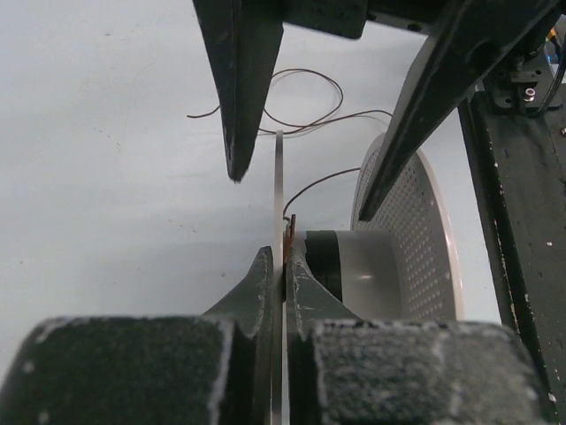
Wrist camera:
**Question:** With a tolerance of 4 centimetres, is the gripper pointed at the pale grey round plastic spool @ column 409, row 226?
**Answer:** Nope

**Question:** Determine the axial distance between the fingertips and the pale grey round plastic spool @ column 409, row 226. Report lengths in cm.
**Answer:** Approx. 1.8 centimetres

